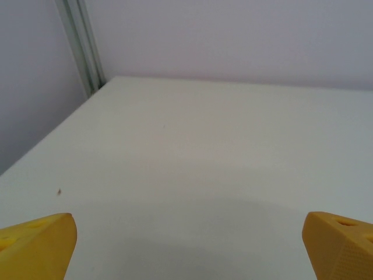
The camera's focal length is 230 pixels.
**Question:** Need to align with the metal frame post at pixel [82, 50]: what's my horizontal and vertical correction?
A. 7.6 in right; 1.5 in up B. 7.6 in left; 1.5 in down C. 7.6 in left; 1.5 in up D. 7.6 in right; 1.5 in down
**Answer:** C

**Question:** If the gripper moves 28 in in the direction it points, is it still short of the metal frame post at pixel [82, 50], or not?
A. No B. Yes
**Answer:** A

